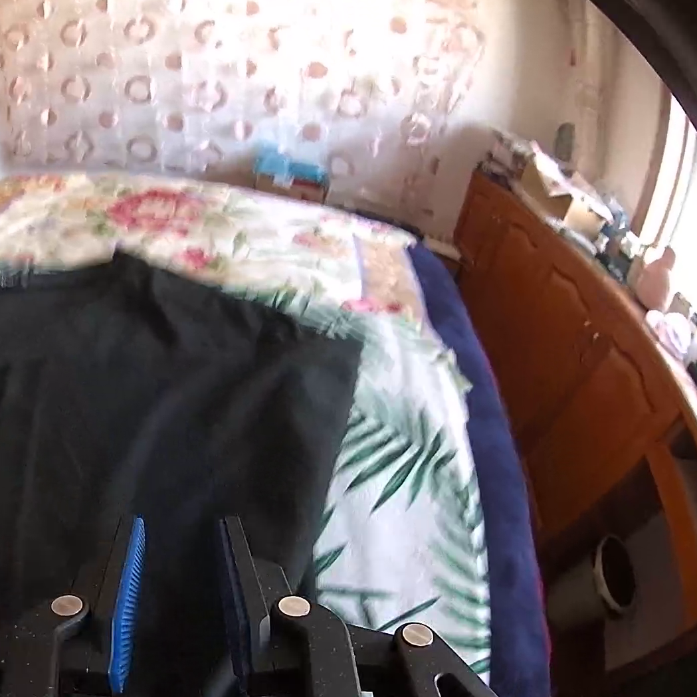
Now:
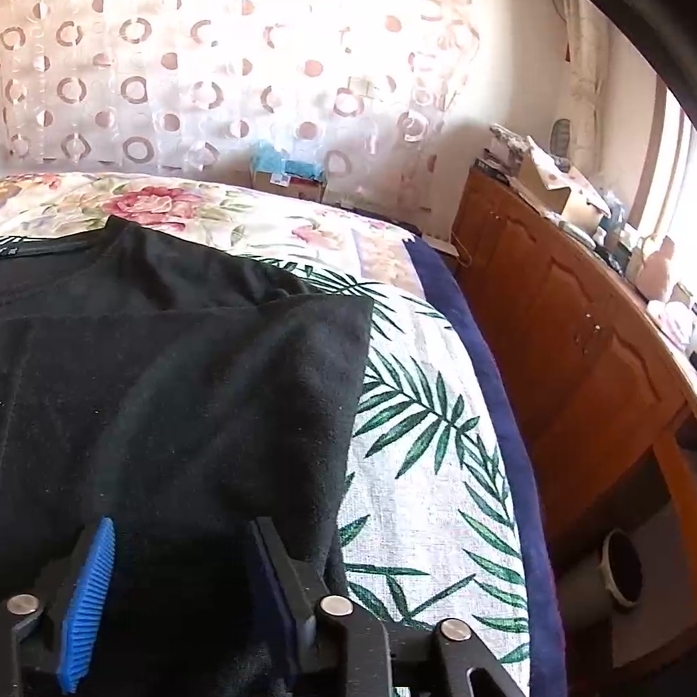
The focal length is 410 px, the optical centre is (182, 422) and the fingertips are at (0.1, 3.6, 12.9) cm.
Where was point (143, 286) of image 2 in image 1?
[148, 320]
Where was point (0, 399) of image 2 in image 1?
[22, 434]
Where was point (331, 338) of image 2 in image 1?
[320, 381]
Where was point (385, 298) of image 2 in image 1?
[375, 333]
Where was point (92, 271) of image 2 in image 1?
[100, 305]
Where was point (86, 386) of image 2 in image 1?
[99, 423]
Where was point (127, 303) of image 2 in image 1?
[134, 337]
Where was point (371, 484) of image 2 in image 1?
[349, 516]
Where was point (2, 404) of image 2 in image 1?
[24, 439]
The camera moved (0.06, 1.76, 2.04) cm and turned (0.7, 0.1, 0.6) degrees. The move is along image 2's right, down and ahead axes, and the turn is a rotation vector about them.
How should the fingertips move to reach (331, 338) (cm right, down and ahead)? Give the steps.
Same point in image 1: (320, 381)
Lens distortion: small
With the camera's turn undone = (320, 381) rotated by (-0.7, -0.1, -0.6) degrees = (319, 385)
Parallax in y = 385 − 338 = 47 px
Pixels from centre = 385 − 422 = -37 px
Depth = (focal length × move down − pixels from centre × move ahead) / parallax = (410 × 1.76 − (-37) × 2.04) / 47 = (721.6 − (-75.48)) / 47 = 797.08 / 47 = 17.0 cm
Right of the camera ≈ 6.6 cm
Down from the camera ≈ -3.7 cm
From the fingertips = (right, down, depth) − fingertips = (6.6, -3.7, 17.0) − (0.1, 3.6, 12.9) = (6.5, -7.3, 4.1) cm
Is that point where the fingertips would close? no
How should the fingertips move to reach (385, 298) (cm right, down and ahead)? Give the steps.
Same point in image 1: (375, 333)
Lens distortion: too large to triangulate
Depth by eye ≈ 22.0 cm
Right of the camera ≈ 12.4 cm
Down from the camera ≈ -7.6 cm
From the fingertips = (right, down, depth) − fingertips = (12.4, -7.6, 22.0) − (0.1, 3.6, 12.9) = (12.3, -11.2, 9.1) cm
Is that point where the fingertips would close? no
